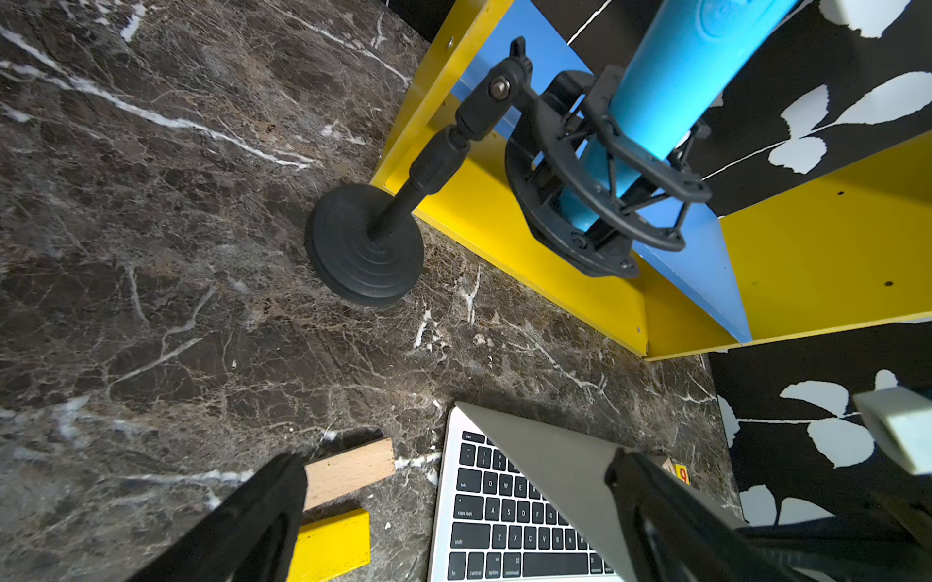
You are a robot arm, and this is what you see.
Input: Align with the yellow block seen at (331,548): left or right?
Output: left
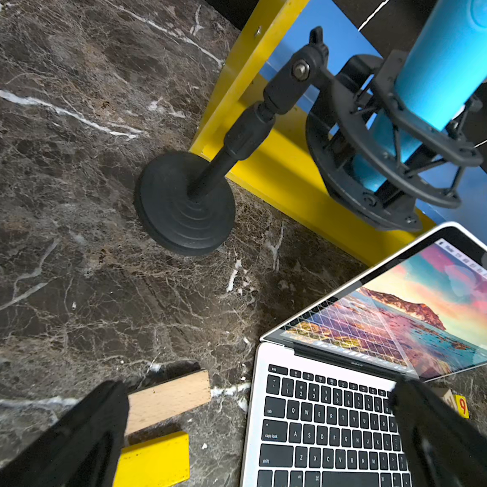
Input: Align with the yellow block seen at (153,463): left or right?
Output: left
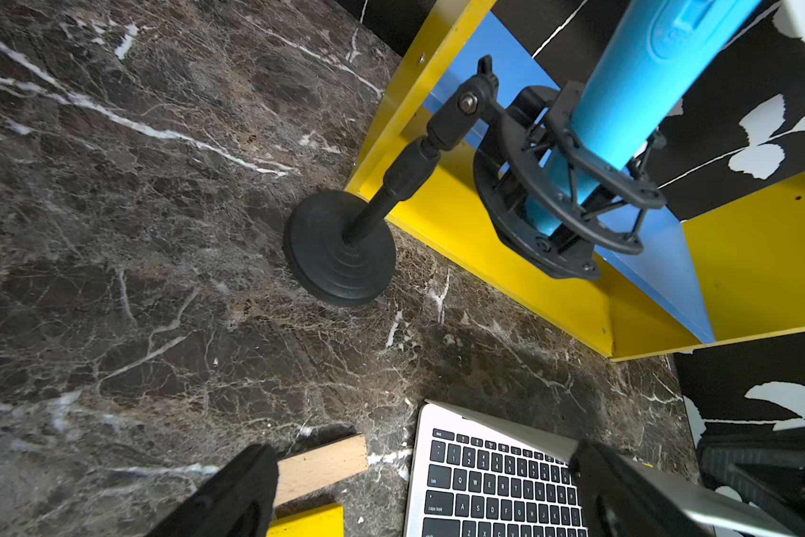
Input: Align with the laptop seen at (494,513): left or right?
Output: right
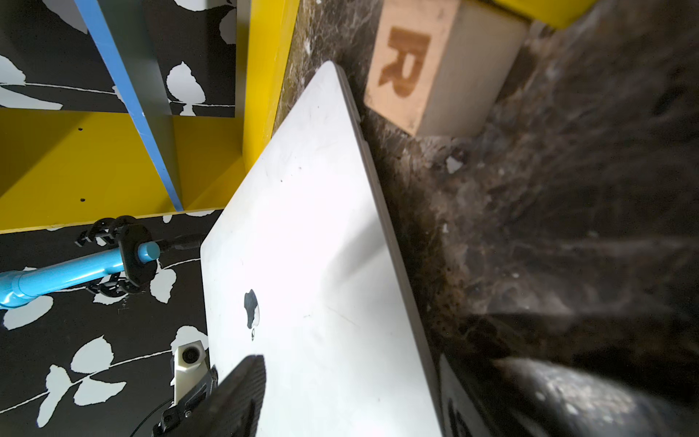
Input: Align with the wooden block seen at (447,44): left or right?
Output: right
